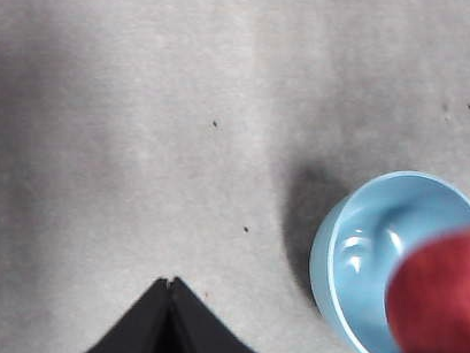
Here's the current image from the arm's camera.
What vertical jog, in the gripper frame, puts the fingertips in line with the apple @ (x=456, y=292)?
It's 1.9 inches down.

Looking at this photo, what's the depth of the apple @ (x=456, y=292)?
It's about 8.8 inches away.

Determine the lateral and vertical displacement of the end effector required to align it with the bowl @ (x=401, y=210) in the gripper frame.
The gripper should go 6.1 inches right and 2.5 inches down.

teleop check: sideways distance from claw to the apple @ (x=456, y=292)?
Roughly 4.8 inches right for the apple @ (x=456, y=292).

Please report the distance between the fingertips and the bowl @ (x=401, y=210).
10.8 inches away.

